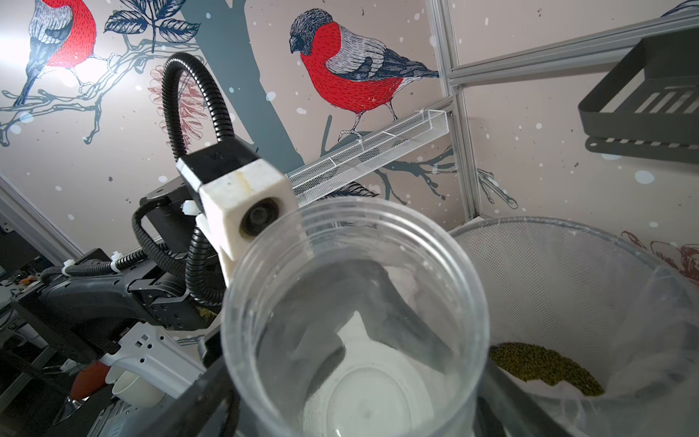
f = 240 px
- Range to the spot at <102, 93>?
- Roughly 49.8 cm from the viewpoint.
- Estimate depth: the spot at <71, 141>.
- The camera is 50.8 cm from the spot at <71, 141>.
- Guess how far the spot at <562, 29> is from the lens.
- 42.7 cm from the camera.
